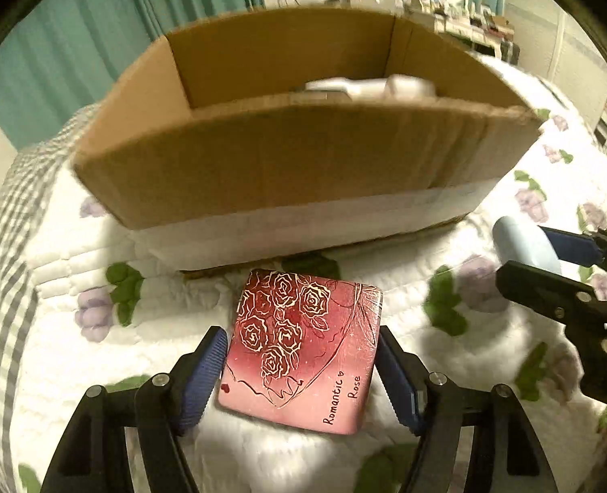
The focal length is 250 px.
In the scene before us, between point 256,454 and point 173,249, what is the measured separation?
110 mm

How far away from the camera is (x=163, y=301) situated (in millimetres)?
133

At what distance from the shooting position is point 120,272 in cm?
13.6

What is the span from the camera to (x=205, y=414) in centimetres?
10.0

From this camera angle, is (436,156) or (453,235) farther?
(453,235)

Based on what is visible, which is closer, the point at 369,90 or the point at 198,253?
the point at 198,253

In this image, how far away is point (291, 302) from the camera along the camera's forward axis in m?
0.108

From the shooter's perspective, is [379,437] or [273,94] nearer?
[379,437]

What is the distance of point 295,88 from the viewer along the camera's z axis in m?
0.221

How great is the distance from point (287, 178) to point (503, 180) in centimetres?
20.8

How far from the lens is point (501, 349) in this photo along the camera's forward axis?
0.110 m

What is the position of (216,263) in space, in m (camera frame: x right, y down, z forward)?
(-0.048, 0.009, 0.130)

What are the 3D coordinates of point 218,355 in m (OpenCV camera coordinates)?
(-0.037, 0.048, 0.097)

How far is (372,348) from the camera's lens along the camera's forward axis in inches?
3.87

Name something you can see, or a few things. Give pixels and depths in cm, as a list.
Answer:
- pink square tin [303, 348]: 9.9 cm

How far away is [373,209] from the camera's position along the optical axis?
0.375 ft

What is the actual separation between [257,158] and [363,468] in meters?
0.143

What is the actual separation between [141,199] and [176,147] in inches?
1.10
